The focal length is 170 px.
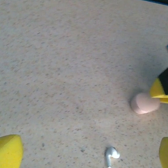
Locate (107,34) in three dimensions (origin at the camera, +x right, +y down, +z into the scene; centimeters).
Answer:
(5.7, -12.4, 42.6)

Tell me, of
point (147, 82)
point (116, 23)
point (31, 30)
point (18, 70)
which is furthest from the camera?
point (116, 23)

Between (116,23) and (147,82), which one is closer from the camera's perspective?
(147,82)

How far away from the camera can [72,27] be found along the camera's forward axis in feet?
1.307

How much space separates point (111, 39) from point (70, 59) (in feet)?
0.420

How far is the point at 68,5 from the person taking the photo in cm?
42.8

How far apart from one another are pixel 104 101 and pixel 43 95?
115 millimetres

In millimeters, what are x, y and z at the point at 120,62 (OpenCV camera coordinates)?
(86, -50, 399)

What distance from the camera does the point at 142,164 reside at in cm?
30.7

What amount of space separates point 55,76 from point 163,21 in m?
0.409

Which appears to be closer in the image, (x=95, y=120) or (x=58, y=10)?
(x=95, y=120)

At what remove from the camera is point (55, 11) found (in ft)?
1.333

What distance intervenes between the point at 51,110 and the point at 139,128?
0.172 m

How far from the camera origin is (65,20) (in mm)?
402

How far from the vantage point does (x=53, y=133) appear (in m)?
0.283

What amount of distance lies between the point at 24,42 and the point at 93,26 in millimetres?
172

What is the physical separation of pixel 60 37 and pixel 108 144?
23.9 centimetres

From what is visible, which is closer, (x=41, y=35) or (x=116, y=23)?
(x=41, y=35)

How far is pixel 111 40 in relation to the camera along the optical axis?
42.0 cm

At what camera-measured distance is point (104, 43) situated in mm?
408

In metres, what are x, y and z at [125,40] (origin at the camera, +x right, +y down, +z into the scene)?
(0.107, -0.112, 0.438)

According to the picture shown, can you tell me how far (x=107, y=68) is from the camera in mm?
378

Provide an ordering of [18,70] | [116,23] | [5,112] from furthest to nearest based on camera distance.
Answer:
[116,23], [18,70], [5,112]
